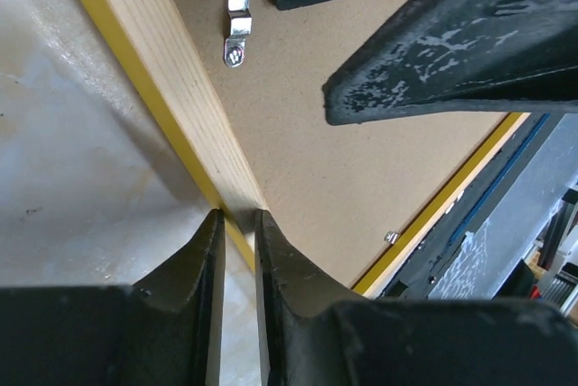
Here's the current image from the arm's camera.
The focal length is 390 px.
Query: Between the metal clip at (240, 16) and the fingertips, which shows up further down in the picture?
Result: the fingertips
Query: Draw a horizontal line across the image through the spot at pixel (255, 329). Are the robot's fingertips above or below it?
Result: above
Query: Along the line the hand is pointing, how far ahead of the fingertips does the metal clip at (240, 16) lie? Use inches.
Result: 1.1
